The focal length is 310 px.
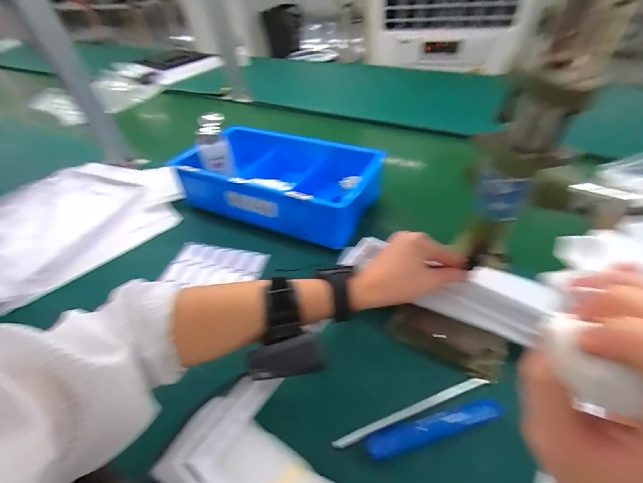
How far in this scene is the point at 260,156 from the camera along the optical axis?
0.614 metres

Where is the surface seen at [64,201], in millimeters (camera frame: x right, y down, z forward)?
(-568, -87, 679)

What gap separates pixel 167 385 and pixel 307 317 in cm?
14.2

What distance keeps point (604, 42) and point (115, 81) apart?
2648mm

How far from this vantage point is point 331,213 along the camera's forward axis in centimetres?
45.8

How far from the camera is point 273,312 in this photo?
293mm

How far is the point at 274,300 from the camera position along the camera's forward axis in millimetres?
296

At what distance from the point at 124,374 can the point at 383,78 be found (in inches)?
62.45

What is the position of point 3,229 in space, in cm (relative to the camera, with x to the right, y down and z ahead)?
(-62.7, -2.4, 60.6)

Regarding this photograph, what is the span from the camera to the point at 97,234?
0.577 m

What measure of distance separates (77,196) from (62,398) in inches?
24.99

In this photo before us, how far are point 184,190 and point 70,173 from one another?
0.354 m

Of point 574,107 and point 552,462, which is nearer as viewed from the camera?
point 552,462

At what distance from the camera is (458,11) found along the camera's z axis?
106.0 cm

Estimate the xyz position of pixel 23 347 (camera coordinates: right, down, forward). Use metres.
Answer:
(-0.201, 0.071, 0.207)

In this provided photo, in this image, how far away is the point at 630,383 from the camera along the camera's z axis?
123mm

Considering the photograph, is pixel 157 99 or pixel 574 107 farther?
pixel 157 99

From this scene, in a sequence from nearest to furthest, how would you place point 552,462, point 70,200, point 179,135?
point 552,462 → point 70,200 → point 179,135

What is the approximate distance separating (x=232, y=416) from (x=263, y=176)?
0.432 m

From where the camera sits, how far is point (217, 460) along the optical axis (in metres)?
0.276

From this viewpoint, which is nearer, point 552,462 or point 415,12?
point 552,462

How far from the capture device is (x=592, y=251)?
179 millimetres

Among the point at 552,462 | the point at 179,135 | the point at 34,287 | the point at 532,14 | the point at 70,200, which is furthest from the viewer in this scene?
the point at 179,135
